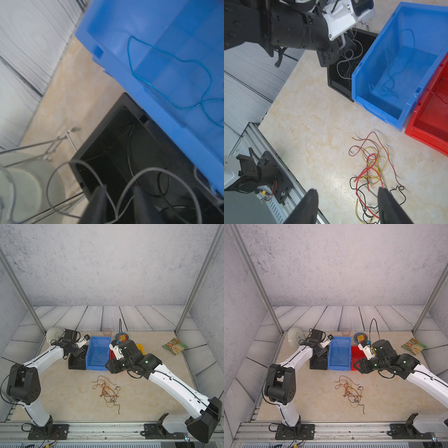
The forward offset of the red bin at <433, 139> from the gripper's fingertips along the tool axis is 15.7 centimeters.
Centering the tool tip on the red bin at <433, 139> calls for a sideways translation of 17.7 centimeters right.
